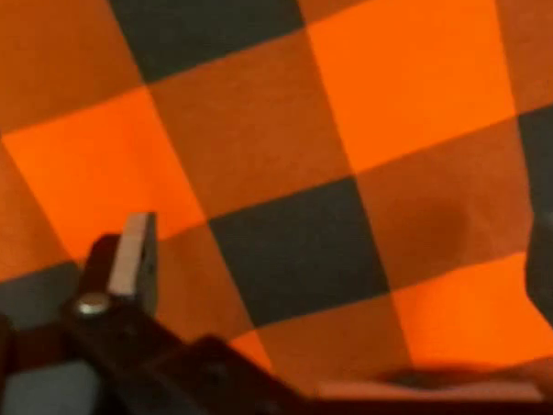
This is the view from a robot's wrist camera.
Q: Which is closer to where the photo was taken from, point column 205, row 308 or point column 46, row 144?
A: Point column 46, row 144.
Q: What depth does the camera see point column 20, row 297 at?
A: 0.190 m.
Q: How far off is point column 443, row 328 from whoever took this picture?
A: 0.199 m.
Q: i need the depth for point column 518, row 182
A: 0.174 m.
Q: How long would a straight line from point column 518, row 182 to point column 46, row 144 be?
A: 0.118 m.
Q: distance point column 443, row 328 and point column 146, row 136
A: 0.101 m.
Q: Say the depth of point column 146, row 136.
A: 0.164 m.
